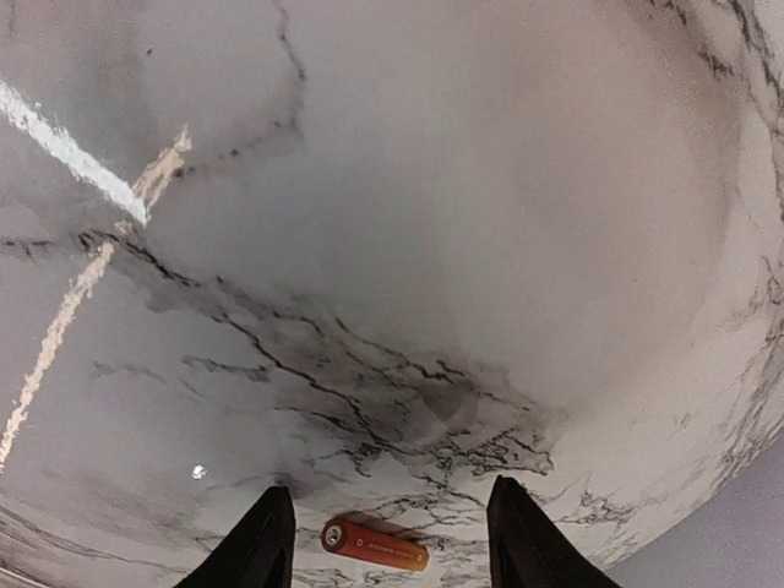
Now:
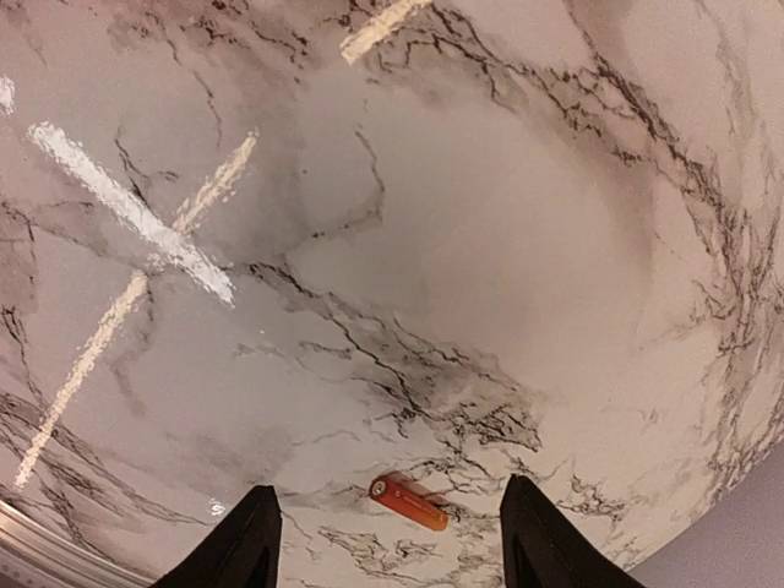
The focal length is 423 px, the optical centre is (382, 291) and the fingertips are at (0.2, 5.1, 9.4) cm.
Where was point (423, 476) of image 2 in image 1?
[395, 514]
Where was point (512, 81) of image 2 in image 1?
out of view
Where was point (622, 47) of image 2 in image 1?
out of view
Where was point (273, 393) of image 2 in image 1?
[162, 428]
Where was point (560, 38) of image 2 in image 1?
out of view
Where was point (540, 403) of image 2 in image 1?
[560, 422]
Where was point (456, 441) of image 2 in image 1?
[440, 475]
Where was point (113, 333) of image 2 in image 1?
out of view
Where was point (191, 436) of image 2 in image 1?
[74, 475]
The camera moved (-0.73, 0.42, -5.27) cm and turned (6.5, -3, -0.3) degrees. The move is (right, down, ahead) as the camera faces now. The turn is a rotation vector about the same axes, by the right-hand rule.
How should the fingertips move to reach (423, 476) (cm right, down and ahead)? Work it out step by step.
In image 1: (395, 514)
Lens distortion: large, but it mostly cancels out here
Corrected for the turn = (395, 514) rotated by (-6.5, 3, 0.3) degrees = (418, 580)
Disparity in y = 580 - 476 = 104 px
Pixels from centre = 580 - 291 = 289 px
Depth = (focal length * move down - pixels from centre * move ahead) / disparity = (423 * 0.42 - 289 * (-5.27)) / 104 = (177.66 - (-1523.03)) / 104 = 1700.69 / 104 = 16.4 cm
Right of the camera ≈ 1.7 cm
Down from the camera ≈ 7.7 cm
From the fingertips = (right, down, depth) - fingertips = (1.7, 7.7, 16.4) - (0.2, 5.1, 9.4) = (1.5, 2.6, 7.0) cm
Is that point where the fingertips would close? no
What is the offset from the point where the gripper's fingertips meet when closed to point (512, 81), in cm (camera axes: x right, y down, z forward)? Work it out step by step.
In image 1: out of view, so can't triangulate
Estimated depth ≈ 9.4 cm
Right of the camera ≈ 3.3 cm
Down from the camera ≈ -5.3 cm
From the fingertips = (right, down, depth) - fingertips = (3.3, -5.3, 9.4) - (0.2, 5.1, 9.4) = (3.1, -10.4, 0.0) cm
Is that point where the fingertips would close? no
